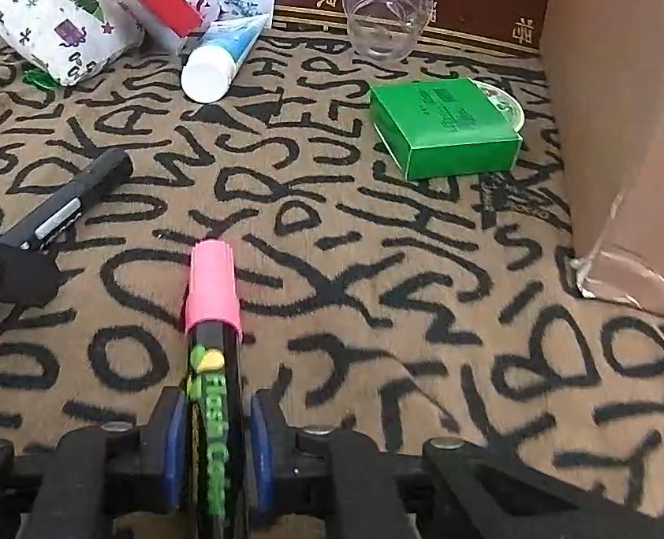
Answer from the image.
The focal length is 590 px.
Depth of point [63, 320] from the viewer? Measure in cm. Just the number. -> 19.2
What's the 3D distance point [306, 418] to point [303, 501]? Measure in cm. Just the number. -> 8.2
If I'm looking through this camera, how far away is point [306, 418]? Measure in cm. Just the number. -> 17.3
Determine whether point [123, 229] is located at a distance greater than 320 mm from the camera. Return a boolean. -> false
